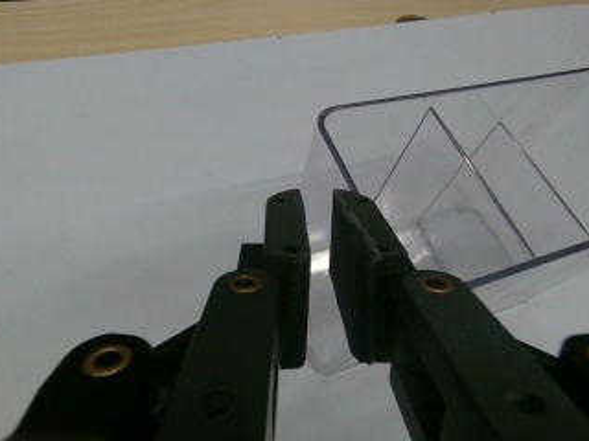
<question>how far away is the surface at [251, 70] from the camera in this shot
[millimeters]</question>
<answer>268mm</answer>
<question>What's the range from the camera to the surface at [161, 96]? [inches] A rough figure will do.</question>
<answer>10in</answer>
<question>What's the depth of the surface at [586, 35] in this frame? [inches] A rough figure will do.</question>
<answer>14in</answer>
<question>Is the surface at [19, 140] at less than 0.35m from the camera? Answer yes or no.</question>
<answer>yes</answer>
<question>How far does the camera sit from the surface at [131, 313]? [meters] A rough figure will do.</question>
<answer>0.18m</answer>
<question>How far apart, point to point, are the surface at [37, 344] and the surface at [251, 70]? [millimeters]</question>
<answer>200mm</answer>
